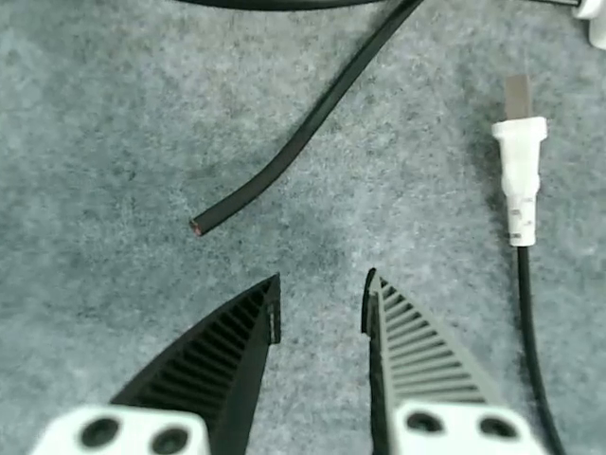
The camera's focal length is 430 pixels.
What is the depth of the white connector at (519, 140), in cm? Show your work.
Actual span ≈ 5.2 cm
Endpoints: (519, 76), (519, 245)
Span in pixels = 245 - 76 = 169 px
Distance = focal length × actual span / span in pixels = 430 × 5.2 / 169 = 13.2 cm
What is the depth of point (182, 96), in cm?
14.4
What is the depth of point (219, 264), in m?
0.138
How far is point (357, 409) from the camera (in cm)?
13.4
